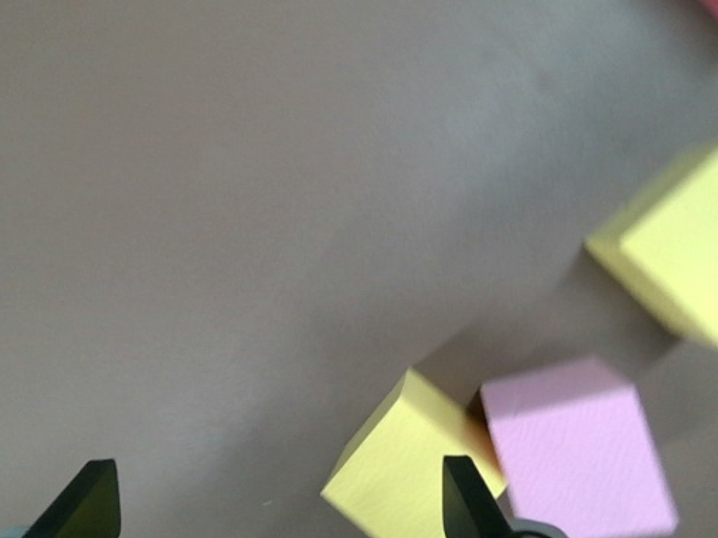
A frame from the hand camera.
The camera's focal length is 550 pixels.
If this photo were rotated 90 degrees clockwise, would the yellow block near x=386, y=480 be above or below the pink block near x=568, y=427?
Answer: above
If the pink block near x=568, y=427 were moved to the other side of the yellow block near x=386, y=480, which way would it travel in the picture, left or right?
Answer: left
